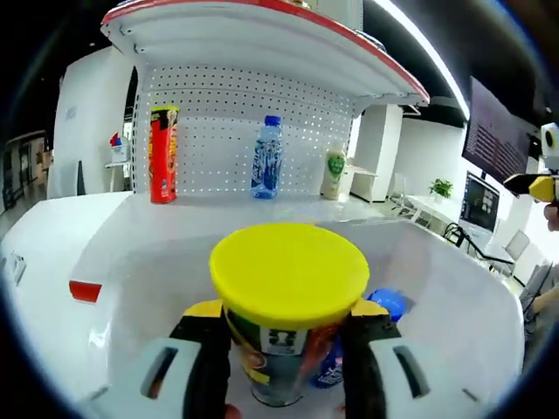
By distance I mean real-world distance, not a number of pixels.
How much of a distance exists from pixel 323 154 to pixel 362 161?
13.457 feet

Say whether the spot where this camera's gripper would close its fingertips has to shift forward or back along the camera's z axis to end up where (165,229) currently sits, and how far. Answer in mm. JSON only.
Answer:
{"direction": "forward", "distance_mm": 136}

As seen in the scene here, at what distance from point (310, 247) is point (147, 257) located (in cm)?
22.2

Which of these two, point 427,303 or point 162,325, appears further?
point 427,303

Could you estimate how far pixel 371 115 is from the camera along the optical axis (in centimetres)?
372.9

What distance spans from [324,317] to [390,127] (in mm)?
4711

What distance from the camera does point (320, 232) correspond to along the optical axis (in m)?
0.099

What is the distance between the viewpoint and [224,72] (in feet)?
1.205

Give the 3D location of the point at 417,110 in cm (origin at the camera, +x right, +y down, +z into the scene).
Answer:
(340.0, -260.2, 324.3)

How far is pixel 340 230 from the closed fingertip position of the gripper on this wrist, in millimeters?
115

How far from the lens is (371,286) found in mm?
279

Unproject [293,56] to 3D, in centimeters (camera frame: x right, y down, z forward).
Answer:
(1.8, -35.0, 30.3)

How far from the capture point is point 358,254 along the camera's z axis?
8.4 centimetres

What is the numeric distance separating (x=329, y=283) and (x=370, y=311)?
1.54 inches

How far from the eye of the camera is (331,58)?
11.17 inches

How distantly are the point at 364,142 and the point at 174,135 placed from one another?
4.612 m

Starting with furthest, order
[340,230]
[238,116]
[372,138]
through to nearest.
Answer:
[372,138] > [238,116] > [340,230]

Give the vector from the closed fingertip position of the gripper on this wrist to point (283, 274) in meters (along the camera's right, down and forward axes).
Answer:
(0.002, -0.026, -0.055)

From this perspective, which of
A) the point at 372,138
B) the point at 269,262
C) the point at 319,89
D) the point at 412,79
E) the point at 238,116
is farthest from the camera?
the point at 372,138

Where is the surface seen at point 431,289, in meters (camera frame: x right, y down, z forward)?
(0.251, 0.132, 0.219)

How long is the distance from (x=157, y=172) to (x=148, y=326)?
0.319 m

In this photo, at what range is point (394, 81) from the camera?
30.6 cm

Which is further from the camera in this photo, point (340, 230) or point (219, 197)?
point (219, 197)

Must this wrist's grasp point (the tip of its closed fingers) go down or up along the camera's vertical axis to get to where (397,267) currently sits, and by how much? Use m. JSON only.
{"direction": "down", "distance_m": 0.051}

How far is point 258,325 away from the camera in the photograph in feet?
0.183

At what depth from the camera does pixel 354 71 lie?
0.325 m

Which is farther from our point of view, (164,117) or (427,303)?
(164,117)
